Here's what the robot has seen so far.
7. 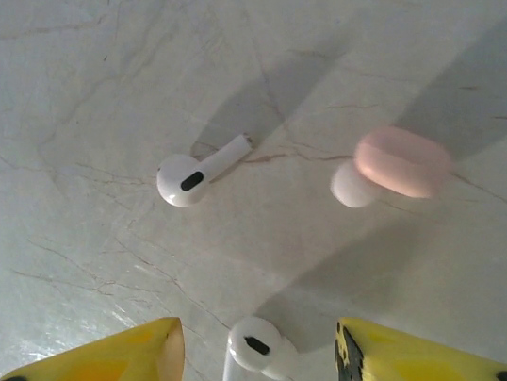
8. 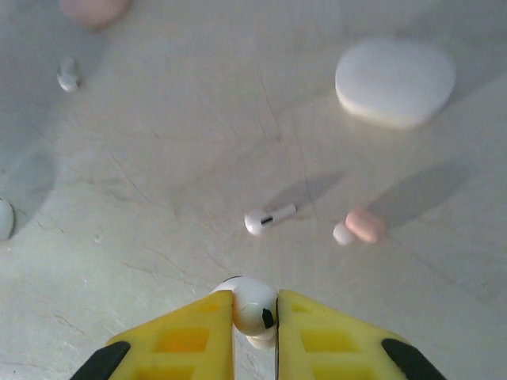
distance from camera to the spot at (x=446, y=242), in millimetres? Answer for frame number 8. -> 165 mm
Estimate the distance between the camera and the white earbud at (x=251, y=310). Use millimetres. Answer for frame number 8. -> 85 mm
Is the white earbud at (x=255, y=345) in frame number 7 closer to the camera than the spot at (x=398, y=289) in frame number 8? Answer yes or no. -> yes
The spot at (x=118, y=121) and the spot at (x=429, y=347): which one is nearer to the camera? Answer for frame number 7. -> the spot at (x=429, y=347)
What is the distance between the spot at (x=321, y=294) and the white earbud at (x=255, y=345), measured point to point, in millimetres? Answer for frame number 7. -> 28 mm
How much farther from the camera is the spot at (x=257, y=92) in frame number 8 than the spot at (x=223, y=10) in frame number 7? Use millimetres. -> 109 mm
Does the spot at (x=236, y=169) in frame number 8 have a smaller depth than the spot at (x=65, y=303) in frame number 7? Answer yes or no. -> no
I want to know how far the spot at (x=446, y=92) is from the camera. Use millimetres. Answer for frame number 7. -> 89 mm
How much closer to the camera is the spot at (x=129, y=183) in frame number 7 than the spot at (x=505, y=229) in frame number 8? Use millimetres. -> 26 mm
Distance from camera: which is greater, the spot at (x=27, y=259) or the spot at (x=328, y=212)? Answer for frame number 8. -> the spot at (x=27, y=259)
